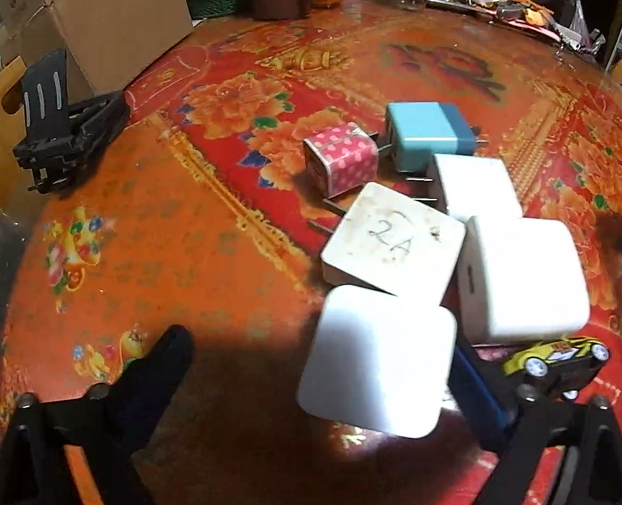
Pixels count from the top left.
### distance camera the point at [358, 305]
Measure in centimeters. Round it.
Approximately 10 cm.

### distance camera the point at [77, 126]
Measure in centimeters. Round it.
Approximately 17 cm.

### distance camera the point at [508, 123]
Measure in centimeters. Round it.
Approximately 20 cm.

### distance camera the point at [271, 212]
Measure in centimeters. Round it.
Approximately 16 cm.

